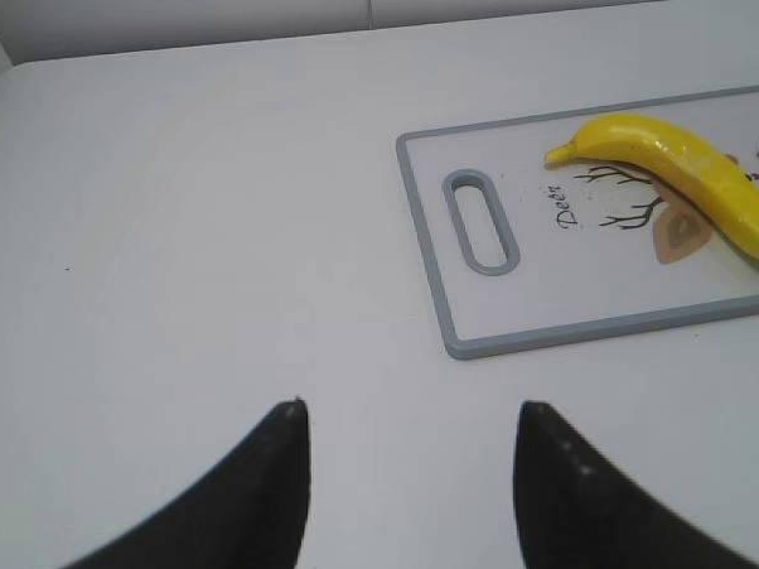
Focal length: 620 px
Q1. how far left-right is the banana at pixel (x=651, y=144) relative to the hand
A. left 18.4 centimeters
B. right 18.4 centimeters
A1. B

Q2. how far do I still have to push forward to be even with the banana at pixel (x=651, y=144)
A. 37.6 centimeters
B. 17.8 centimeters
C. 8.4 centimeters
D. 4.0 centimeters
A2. A

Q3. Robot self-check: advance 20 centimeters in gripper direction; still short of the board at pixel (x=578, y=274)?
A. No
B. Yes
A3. B

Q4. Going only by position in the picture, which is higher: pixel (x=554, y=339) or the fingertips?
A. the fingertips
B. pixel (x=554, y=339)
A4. B

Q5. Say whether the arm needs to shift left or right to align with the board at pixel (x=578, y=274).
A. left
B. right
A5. B

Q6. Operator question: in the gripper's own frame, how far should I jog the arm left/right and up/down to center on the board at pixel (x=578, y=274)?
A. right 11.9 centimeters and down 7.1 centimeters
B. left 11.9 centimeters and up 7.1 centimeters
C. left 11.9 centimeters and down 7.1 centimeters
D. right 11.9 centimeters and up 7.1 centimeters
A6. A

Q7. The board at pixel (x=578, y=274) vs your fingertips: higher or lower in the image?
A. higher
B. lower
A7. A

